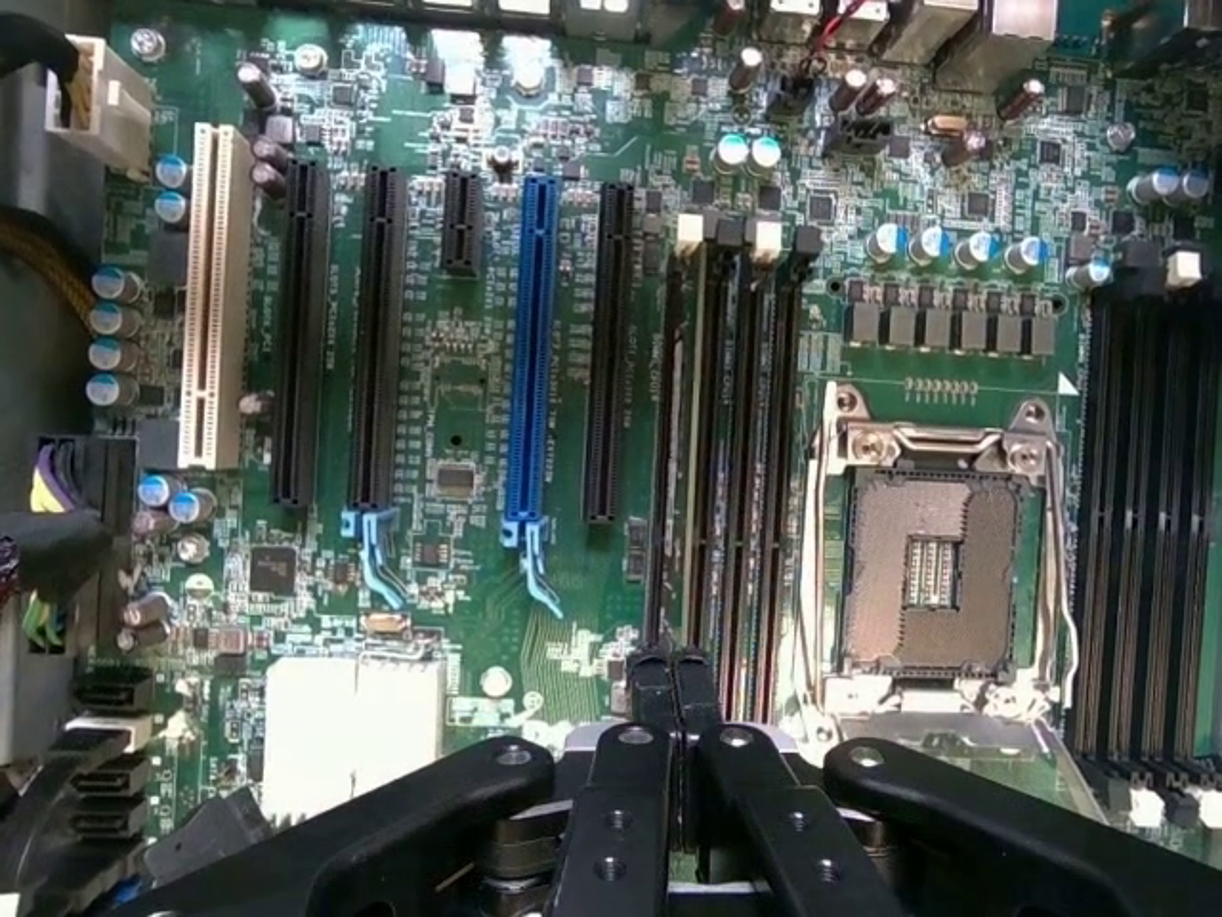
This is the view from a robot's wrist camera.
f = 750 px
<question>Estimate the empty processor socket's real width, not how big it looks in the image. Roughly is fine. Use a full sentence.</question>
<answer>From the image, the width of the empty processor socket is estimated at 49 mm.</answer>
<question>Give me the range from the camera to the empty processor socket. Roughly is fine. Use a full sentence.</question>
<answer>Seen from the camera, the empty processor socket lies at a depth of 213 mm.</answer>
<question>What is the depth value of the ram? Roughly is fine. Use a full sentence.</question>
<answer>In camera coordinates, the ram has a depth of 207 mm.</answer>
